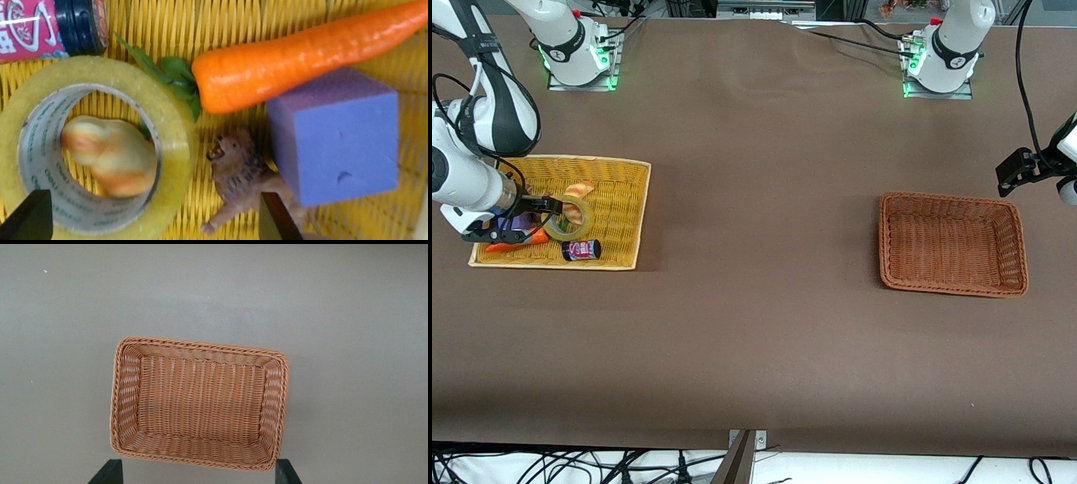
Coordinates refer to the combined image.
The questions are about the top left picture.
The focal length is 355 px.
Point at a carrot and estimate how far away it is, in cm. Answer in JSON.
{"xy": [299, 57], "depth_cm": 20.3}
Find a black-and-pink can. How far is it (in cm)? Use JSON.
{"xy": [20, 19], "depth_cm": 18.2}
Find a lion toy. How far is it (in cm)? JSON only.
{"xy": [239, 174], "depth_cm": 23.7}
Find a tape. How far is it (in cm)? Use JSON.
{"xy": [108, 239], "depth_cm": 19.0}
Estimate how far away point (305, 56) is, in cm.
20.2
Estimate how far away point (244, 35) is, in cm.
23.6
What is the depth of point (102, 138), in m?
0.230
